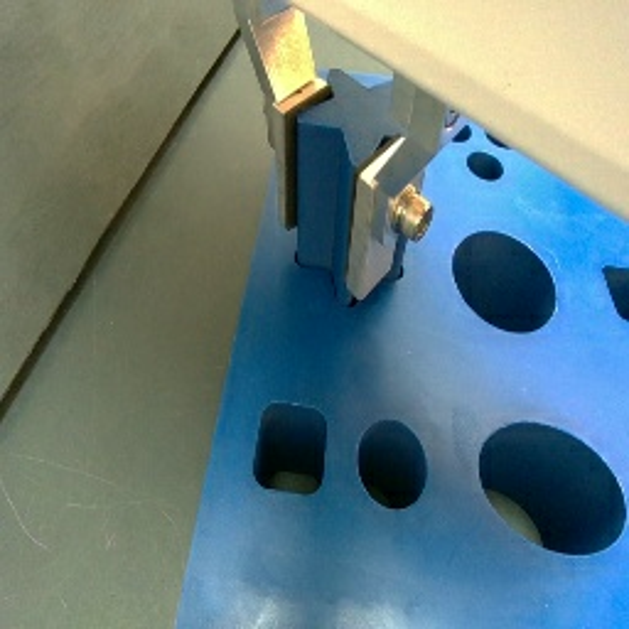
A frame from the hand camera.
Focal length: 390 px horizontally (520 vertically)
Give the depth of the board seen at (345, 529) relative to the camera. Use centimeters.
11.3 cm

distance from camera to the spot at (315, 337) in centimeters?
14.6 cm

